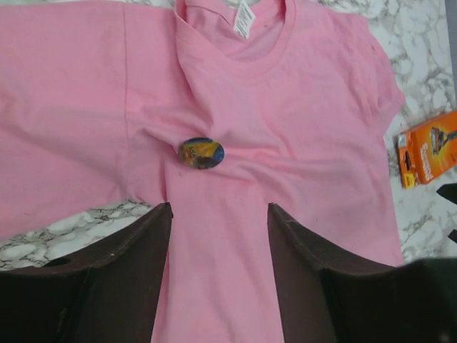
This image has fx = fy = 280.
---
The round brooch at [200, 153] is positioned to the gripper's left.
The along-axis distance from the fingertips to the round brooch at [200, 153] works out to 4.2 inches.
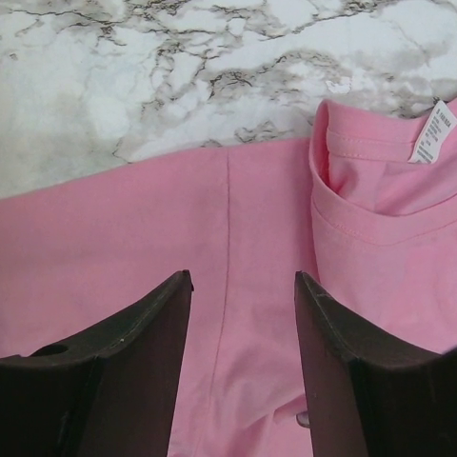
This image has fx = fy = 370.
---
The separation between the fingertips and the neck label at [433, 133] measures 6.6 inches.
